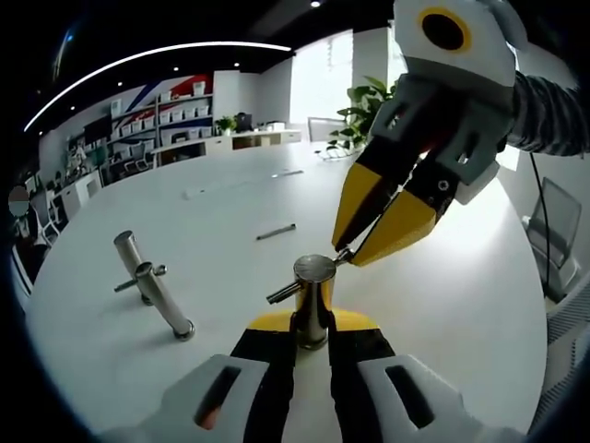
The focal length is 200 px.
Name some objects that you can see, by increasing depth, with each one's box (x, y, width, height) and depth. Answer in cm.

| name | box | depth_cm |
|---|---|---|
| green potted plant | [327, 77, 69, 73] | 64.4 |
| gray office chair | [308, 117, 37, 25] | 154.1 |
| white cabinet | [205, 137, 27, 19] | 237.8 |
| green potted plant | [215, 116, 22, 20] | 270.5 |
| white storage bin | [159, 112, 12, 13] | 316.5 |
| white storage bin | [193, 81, 13, 16] | 346.8 |
| white storage bin | [184, 107, 12, 12] | 355.2 |
| white storage bin | [197, 105, 12, 12] | 376.8 |
| white storage bin | [200, 126, 12, 12] | 401.2 |

